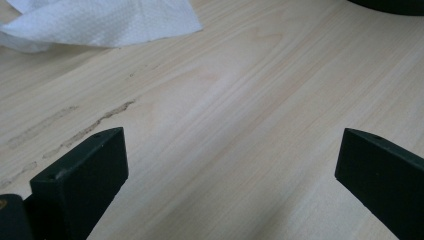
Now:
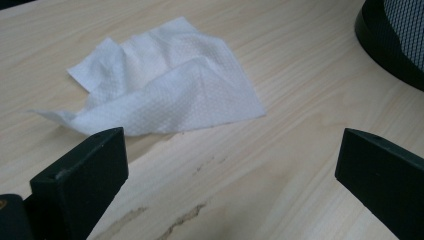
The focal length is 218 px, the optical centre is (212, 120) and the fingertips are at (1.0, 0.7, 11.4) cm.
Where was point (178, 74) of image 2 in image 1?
out of view
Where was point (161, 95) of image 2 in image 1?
[91, 6]
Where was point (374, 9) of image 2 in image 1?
out of view
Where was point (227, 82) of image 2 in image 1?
[165, 2]
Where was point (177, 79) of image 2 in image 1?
out of view
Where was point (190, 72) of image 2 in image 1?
out of view
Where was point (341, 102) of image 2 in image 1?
[280, 17]
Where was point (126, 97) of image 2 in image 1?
[52, 4]
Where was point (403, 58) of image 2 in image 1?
out of view
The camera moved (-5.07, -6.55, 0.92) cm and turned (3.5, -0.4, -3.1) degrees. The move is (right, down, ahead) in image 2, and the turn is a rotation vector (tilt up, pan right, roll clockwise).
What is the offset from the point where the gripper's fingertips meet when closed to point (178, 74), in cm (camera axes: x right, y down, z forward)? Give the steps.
Match in image 1: out of view, so can't triangulate
Depth by eye ≈ 19.2 cm
Right of the camera = (x - centre x) × depth / focal length = (178 - 212) × 19.2 / 218 = -3.0 cm
Down from the camera = (y - centre y) × depth / focal length = (74 - 120) × 19.2 / 218 = -4.1 cm
From the fingertips = (right, down, depth) - fingertips = (-3.0, -4.1, 19.2) - (1.0, 0.7, 11.4) = (-4.0, -4.8, 7.8) cm
Between the fingers? no
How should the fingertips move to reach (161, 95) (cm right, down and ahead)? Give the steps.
Match in image 1: (91, 6)
Lens distortion: small
Corrected for the turn = (91, 6) rotated by (-3.5, 0.4, 3.1) degrees = (102, 17)
Disparity in y = 17 - 95 = -78 px
Pixels from centre = 17 - 120 = -103 px
Depth = (focal length × move down - pixels from centre × move ahead) / disparity = (218 × (-6.55) - (-103) × 0.92) / (-78) = (-1427.9 - (-94.76)) / (-78) = -1333.14 / (-78) = 17.1 cm
Right of the camera = (x - centre x) × depth / focal length = (161 - 212) × 17.1 / 218 = -4.0 cm
Down from the camera = (y - centre y) × depth / focal length = (95 - 120) × 17.1 / 218 = -2.0 cm
From the fingertips = (right, down, depth) - fingertips = (-4.0, -2.0, 17.1) - (1.0, 0.7, 11.4) = (-5.0, -2.7, 5.7) cm
Between the fingers? no
